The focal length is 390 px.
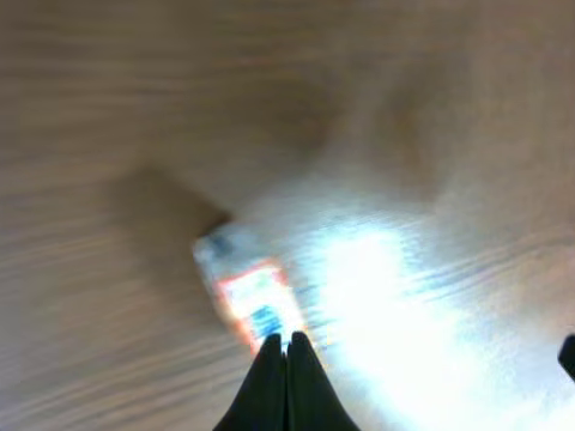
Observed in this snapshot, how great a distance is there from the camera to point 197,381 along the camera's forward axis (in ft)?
0.729

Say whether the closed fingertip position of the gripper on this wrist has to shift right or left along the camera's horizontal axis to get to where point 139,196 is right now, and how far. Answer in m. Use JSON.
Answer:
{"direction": "left", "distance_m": 0.068}

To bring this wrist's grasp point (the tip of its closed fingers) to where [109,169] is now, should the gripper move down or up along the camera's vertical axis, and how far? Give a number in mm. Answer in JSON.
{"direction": "up", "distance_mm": 54}

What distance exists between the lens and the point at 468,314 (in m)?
0.311

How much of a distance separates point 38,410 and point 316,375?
18.6 centimetres

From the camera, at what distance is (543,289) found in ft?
1.137

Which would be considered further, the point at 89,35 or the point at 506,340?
the point at 506,340

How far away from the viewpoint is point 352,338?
10.39 inches

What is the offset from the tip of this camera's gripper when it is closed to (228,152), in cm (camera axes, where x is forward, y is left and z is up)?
(9.7, 2.9, 6.5)

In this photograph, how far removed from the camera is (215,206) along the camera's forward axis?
0.197 meters

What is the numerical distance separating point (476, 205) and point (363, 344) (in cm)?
12.8

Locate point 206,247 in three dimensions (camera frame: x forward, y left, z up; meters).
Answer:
(0.195, 0.041, -0.016)

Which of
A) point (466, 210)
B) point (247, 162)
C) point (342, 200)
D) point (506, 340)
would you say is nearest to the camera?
point (247, 162)

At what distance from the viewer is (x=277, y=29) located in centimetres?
18.6

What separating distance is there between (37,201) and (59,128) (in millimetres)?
33

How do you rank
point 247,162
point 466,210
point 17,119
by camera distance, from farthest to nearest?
point 466,210, point 247,162, point 17,119

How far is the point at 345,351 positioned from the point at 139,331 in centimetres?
13.7

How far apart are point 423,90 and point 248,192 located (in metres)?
0.122

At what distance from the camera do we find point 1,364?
0.578ft

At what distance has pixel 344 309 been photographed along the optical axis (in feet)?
0.831

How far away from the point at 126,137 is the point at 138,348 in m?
0.109

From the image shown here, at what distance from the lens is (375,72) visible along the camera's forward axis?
21.4 centimetres

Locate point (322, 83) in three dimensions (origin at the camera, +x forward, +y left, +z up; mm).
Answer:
(203, -18, 69)

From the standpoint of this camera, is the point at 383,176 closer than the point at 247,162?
No

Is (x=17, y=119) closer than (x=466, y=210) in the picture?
Yes

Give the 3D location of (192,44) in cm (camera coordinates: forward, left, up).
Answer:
(17.2, 4.2, 7.6)

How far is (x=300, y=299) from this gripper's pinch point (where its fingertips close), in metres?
0.142
